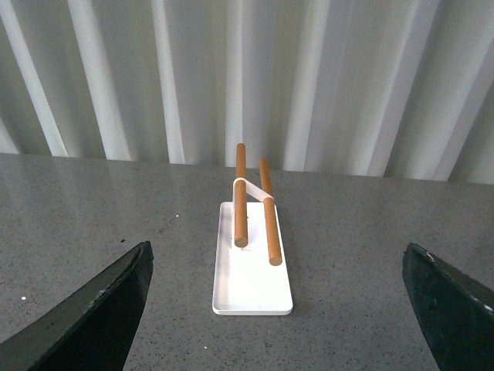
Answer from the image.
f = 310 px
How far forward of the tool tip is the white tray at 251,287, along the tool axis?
~23.1 centimeters.

